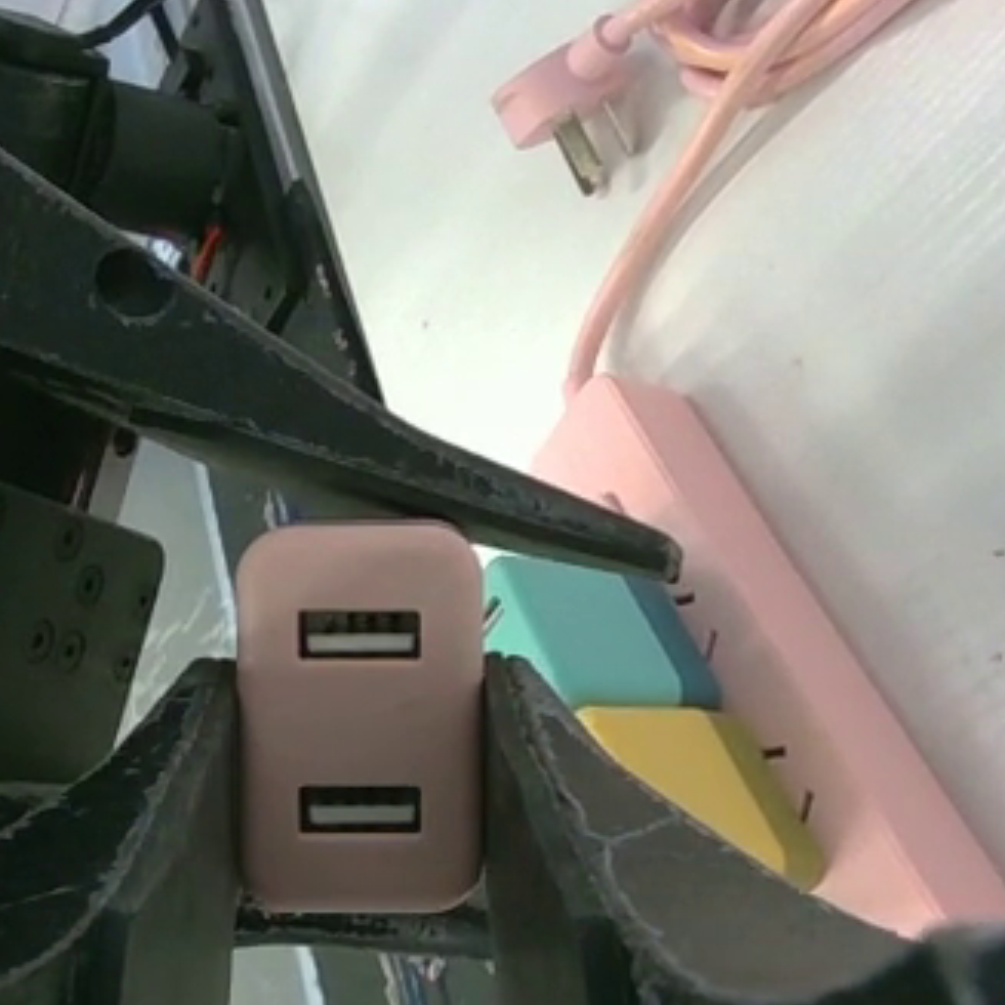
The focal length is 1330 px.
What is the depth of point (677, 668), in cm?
28.2
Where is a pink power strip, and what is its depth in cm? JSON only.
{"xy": [628, 456], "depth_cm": 32.0}
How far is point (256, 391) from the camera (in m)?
0.154
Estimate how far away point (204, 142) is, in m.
0.565
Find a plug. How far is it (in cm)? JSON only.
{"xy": [557, 102], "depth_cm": 35.7}
